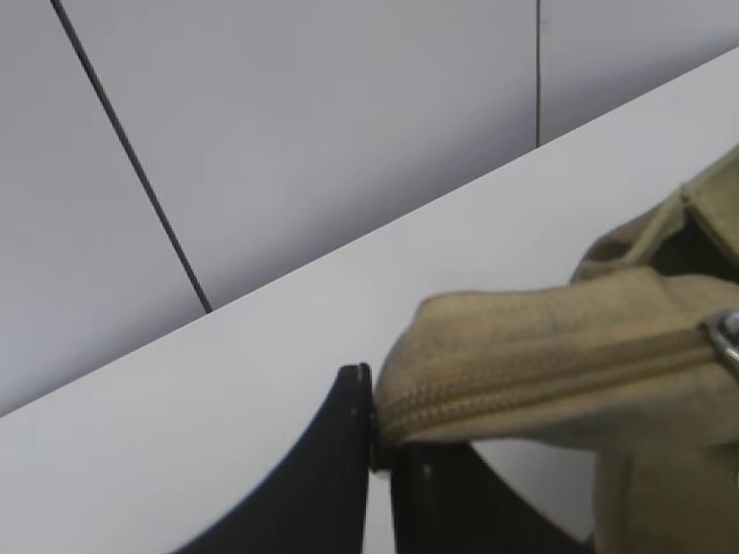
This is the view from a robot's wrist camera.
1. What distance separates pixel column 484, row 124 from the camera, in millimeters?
Estimated at 554 mm.
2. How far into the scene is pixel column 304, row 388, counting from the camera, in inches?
Close to 14.3 in.
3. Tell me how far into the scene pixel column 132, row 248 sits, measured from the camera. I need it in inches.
It's about 16.1 in away.
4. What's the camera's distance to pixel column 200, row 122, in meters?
Depth: 0.398 m.
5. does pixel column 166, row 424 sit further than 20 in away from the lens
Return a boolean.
false
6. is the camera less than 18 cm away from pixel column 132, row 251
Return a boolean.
false
